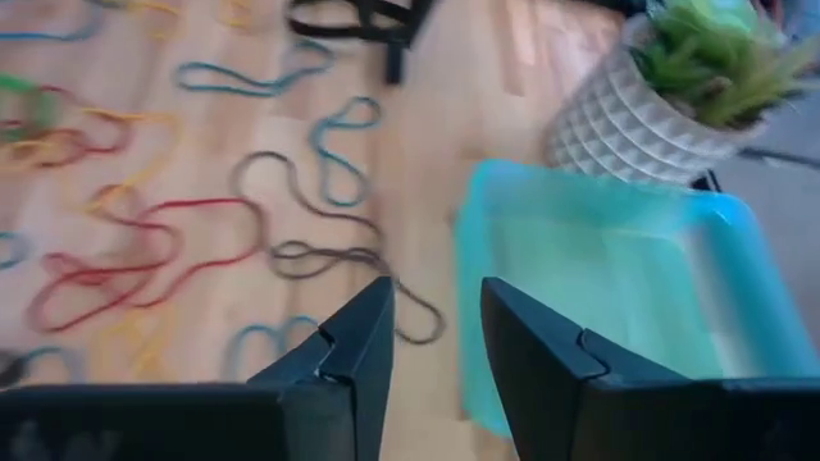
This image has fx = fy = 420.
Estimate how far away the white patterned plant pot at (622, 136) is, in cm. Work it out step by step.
Real size ≈ 11.9 cm
Edge pixels: (587, 79), (688, 182)
Size in pixels = √((688 − 587)² + (182 − 79)²) = 144 px
Depth = focal length × real size / size in pixels = 420 × 11.9 / 144 = 34.7 cm
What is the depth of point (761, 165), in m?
1.941
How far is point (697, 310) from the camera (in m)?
0.374
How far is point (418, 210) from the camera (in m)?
0.352
